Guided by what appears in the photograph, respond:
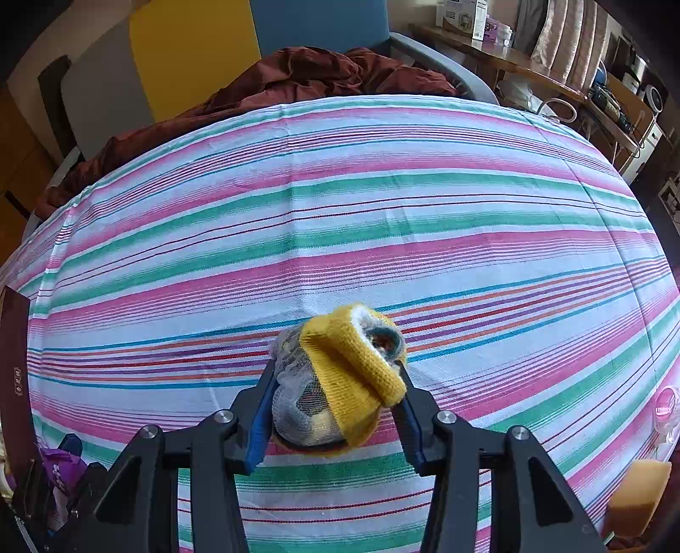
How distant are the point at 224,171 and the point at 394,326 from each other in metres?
0.20

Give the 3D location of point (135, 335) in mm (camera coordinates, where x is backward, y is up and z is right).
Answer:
(-138, -38, -142)

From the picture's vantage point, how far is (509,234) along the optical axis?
163 millimetres

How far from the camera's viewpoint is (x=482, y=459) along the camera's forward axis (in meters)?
0.06

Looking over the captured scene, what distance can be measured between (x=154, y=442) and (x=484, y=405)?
0.488 feet

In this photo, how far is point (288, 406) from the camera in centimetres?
8.2

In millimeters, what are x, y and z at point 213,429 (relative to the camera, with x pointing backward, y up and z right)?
(-63, -46, -39)

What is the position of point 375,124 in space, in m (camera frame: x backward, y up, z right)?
(-0.227, 0.151, 0.035)

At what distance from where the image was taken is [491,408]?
111mm

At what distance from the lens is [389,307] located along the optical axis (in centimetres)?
14.3

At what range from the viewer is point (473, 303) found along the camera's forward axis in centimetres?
14.1

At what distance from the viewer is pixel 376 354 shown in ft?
0.28

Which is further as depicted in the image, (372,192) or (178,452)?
(372,192)

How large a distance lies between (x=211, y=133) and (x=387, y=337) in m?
0.29

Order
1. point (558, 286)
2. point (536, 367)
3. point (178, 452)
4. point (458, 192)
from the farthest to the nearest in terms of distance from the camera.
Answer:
point (458, 192) > point (558, 286) > point (536, 367) > point (178, 452)

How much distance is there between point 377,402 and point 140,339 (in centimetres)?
15.9

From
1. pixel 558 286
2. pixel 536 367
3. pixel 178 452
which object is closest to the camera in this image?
pixel 178 452

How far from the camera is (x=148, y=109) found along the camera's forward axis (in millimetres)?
531

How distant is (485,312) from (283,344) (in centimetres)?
11.5

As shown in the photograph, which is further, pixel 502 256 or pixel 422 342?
pixel 502 256

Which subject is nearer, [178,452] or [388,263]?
[178,452]

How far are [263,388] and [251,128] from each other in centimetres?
25.9

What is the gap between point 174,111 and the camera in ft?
1.88
